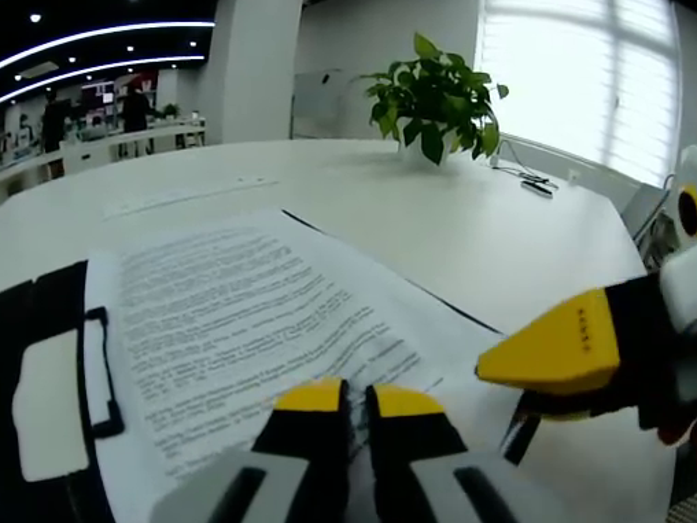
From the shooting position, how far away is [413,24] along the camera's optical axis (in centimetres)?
205.5

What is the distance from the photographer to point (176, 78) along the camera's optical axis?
4.685 metres

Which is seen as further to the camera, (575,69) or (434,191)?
(575,69)

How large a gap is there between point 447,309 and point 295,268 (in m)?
0.109

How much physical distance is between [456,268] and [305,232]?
5.56 inches

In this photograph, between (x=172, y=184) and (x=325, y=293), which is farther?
(x=172, y=184)

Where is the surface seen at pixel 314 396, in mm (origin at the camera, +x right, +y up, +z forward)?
(-12, -45, 90)

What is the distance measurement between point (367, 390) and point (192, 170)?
0.574m

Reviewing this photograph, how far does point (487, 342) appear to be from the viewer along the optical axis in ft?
0.485

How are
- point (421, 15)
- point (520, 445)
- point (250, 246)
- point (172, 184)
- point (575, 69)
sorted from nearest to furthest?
1. point (520, 445)
2. point (250, 246)
3. point (172, 184)
4. point (575, 69)
5. point (421, 15)

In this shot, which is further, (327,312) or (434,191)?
(434,191)

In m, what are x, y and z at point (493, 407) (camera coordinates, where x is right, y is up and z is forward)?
(0.065, -0.067, 0.108)

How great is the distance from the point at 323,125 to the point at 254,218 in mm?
3302

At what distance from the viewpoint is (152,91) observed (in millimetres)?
4481

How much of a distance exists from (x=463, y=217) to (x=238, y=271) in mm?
311

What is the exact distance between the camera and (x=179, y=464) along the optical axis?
75 millimetres

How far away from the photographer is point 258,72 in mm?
2208

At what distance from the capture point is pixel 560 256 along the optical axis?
29.8cm

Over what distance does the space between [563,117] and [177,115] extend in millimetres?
5693

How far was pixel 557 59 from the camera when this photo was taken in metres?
1.333

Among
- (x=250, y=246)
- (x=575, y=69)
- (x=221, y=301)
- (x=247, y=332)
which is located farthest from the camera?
(x=575, y=69)

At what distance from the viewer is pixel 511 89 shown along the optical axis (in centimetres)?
171.6

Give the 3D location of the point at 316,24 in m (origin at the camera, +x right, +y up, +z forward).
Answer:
(-0.469, 3.156, 2.882)
